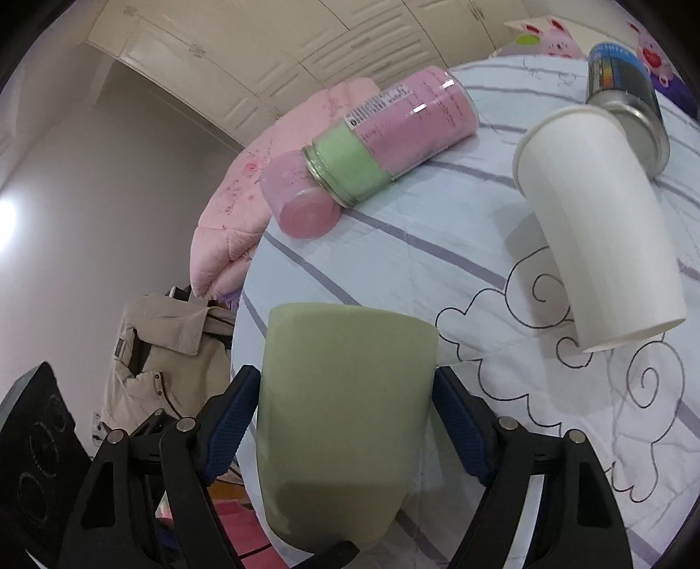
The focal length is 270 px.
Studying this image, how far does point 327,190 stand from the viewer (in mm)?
204

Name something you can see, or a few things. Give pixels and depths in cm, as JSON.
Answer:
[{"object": "green cup", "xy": [341, 420], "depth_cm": 8.5}]

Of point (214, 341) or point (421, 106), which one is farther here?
point (214, 341)

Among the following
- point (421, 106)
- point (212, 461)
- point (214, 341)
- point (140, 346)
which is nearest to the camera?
point (212, 461)

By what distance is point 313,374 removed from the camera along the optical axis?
8.7 centimetres

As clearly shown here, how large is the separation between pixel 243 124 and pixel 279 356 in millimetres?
2124

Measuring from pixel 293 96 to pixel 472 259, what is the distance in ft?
6.29

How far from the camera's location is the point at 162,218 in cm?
202.9

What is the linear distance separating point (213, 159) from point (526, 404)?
343.7cm

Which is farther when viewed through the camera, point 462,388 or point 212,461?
point 462,388

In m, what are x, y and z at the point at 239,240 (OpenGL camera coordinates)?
(-0.346, 0.197, -0.827)

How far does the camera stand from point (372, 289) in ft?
0.58

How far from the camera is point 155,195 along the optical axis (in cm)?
198.6

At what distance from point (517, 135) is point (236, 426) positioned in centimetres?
25.0

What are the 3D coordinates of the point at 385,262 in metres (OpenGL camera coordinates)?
(0.028, 0.025, -0.180)

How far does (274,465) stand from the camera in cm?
8.6

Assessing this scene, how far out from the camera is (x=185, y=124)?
229.2 cm

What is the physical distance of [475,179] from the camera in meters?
0.16
